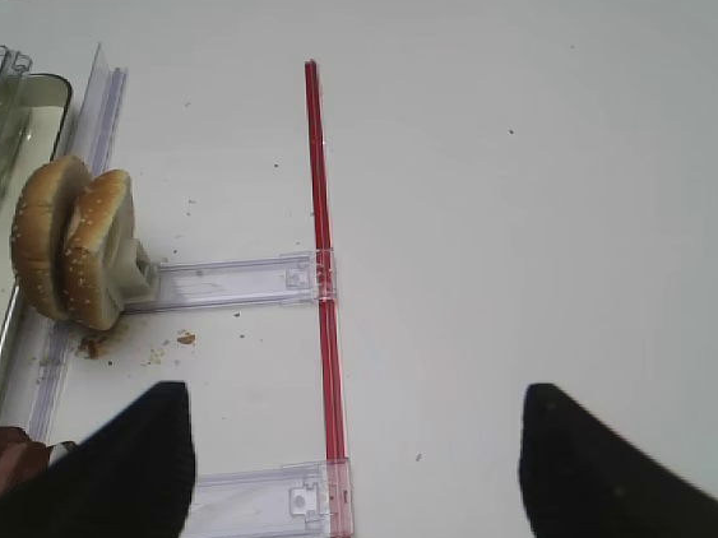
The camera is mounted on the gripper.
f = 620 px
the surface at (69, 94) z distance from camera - 486mm
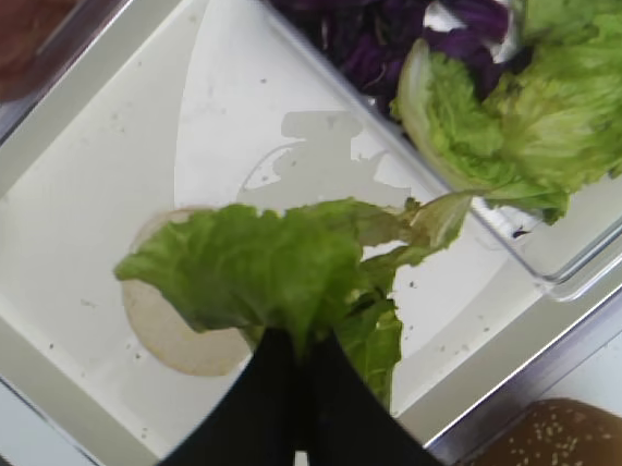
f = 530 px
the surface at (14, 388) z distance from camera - 276mm
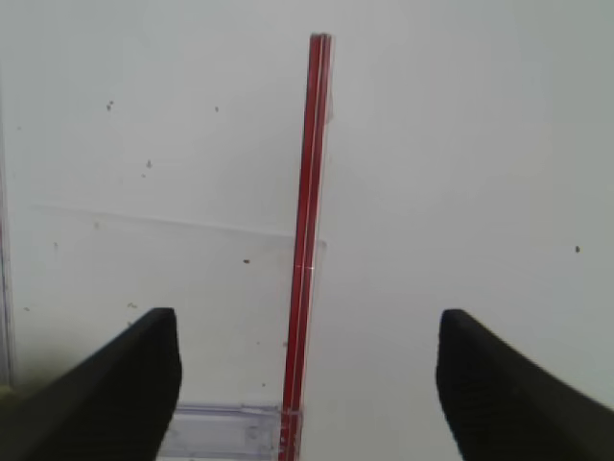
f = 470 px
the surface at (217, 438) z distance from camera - 283mm
